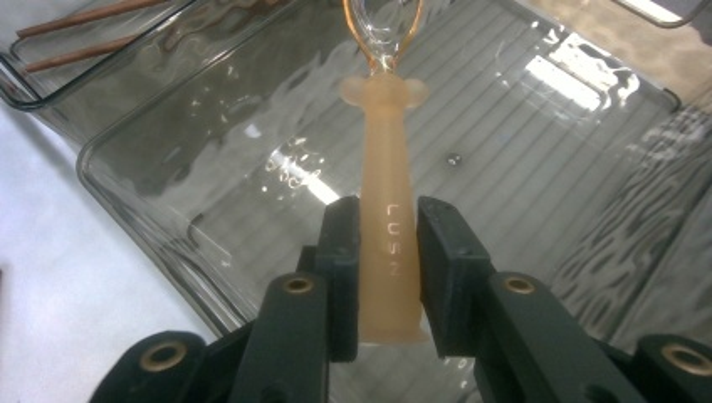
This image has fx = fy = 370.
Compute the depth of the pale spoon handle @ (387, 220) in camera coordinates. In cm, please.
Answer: ~8.2 centimeters
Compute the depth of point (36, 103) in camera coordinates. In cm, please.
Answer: ~12.4 centimeters
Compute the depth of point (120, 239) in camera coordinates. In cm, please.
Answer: ~18.5 centimeters
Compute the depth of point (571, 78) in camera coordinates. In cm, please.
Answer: ~22.3 centimeters
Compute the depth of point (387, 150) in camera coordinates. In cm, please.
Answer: ~8.6 centimeters
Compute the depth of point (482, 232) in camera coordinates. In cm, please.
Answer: ~18.6 centimeters
